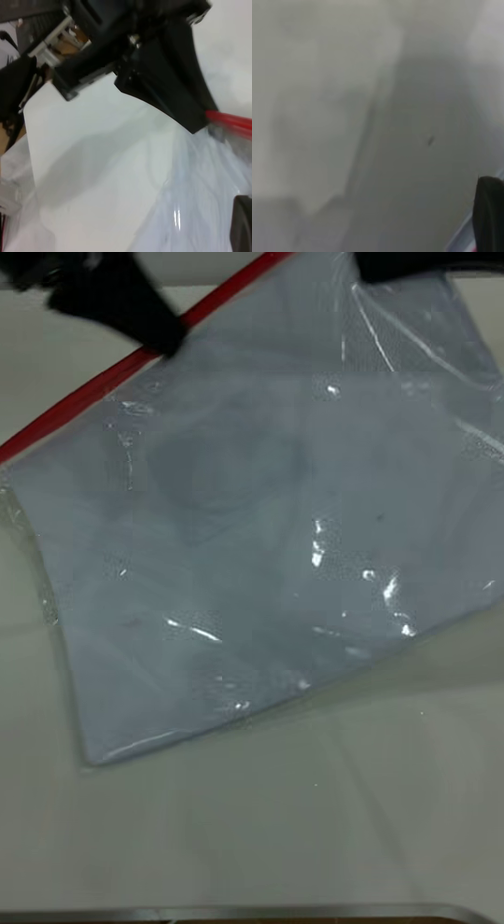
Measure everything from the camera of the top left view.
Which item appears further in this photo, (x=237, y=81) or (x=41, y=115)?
(x=41, y=115)

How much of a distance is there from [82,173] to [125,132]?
0.100 meters

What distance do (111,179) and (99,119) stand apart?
0.450 feet

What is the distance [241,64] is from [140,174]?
20.1 centimetres

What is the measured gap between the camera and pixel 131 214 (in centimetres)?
41.1

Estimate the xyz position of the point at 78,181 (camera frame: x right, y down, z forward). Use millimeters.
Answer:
(-78, 90, 523)

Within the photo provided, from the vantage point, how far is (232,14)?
0.488 metres

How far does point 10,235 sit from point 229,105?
430 millimetres

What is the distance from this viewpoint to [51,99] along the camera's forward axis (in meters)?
0.731

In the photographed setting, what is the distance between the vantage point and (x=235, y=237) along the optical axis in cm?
11.9

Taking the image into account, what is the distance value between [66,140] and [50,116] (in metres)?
0.112

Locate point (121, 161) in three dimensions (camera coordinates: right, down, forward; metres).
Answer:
(-0.006, 0.054, 0.476)

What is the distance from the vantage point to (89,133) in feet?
1.865

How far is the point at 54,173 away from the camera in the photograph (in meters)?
0.575

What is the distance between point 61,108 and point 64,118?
0.126ft

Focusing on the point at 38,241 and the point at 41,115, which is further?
the point at 41,115

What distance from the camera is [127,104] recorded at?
54.3 cm

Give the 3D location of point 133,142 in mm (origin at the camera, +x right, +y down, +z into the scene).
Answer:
(12, 24, 482)

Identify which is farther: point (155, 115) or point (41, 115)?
point (41, 115)

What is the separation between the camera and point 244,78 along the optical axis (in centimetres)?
40.8

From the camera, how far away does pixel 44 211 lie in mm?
538
